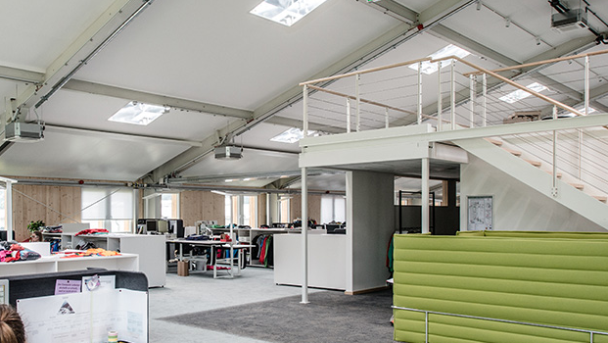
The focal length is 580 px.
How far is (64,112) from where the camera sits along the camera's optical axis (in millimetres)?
10640

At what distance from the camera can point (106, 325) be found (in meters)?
3.11

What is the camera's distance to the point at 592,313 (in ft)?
16.2

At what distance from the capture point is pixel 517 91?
1492cm

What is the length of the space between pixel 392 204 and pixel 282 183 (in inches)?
373

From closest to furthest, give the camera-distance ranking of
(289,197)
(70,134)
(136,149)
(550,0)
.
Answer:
1. (550,0)
2. (70,134)
3. (136,149)
4. (289,197)

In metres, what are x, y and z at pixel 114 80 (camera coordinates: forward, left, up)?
(9.95, 3.41, 1.62)

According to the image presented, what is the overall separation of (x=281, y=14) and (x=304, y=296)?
4.55 m

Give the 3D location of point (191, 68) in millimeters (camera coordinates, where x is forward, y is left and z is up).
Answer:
(10162, 2040, 1861)

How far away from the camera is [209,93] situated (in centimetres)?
1149

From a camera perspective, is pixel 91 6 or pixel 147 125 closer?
pixel 91 6

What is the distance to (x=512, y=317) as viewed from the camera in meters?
5.28

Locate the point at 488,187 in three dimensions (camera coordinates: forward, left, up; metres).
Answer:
(9.64, -2.85, -0.24)

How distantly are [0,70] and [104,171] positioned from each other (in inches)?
250

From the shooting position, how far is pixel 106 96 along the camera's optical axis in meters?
10.2

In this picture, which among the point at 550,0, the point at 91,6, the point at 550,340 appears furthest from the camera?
the point at 550,0

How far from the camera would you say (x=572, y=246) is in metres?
5.02

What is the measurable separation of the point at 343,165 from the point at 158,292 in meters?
3.98

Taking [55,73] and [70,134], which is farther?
[70,134]

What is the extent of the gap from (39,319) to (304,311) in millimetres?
5951

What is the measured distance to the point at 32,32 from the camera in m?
7.86

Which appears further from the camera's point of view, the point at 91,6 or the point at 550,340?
the point at 91,6

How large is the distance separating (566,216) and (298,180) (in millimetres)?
12612
